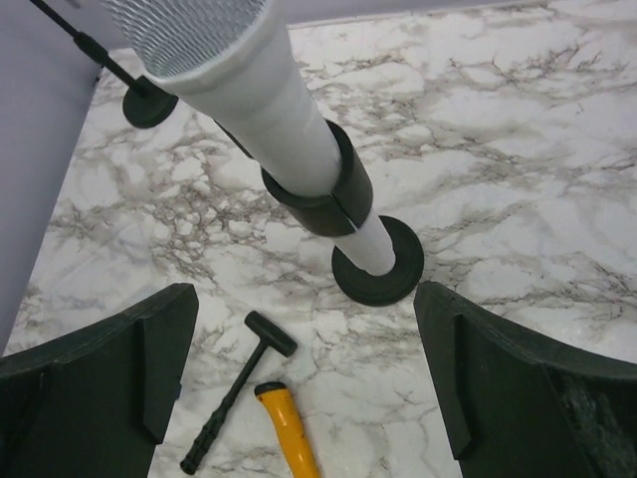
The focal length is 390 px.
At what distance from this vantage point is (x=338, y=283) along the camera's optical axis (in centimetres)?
47.1

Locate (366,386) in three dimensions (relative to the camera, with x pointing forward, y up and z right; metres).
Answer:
(0.437, -0.163, 0.051)

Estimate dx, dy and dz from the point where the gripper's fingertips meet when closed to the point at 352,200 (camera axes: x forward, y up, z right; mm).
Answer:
(38, 39, 21)

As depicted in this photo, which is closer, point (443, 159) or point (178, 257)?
point (443, 159)

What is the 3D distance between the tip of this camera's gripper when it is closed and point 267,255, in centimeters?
37.8

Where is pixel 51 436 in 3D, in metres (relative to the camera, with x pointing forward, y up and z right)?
(0.070, -0.036, -0.049)

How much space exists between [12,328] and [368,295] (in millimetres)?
617

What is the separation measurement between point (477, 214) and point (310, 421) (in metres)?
0.306

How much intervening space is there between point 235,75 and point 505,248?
39.5 centimetres

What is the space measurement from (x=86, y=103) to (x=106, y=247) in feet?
1.132

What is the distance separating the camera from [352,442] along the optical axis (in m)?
0.425

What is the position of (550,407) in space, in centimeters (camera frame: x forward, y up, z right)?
(6.3, -2.7, 3.7)

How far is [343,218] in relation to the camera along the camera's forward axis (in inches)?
7.57

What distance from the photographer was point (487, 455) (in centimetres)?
8.8

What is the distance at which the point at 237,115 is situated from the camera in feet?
0.427

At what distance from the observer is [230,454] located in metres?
0.463

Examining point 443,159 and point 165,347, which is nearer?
point 165,347

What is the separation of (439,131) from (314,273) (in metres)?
0.239

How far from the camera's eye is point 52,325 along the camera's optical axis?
60.6 cm

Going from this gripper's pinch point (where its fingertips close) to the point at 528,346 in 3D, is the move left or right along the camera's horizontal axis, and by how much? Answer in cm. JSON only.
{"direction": "right", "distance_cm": 5.0}

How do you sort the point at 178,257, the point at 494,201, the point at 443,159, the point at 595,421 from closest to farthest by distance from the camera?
the point at 595,421 < the point at 494,201 < the point at 443,159 < the point at 178,257

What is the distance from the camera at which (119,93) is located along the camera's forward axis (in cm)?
71.1

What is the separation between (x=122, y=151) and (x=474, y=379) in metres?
0.709

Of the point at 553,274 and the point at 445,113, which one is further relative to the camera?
the point at 445,113

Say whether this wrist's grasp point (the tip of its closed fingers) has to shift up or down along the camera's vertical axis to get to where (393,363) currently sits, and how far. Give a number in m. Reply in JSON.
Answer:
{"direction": "down", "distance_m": 0.117}

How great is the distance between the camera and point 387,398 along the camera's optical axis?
426mm

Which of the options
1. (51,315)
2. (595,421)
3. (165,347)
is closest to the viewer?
(595,421)
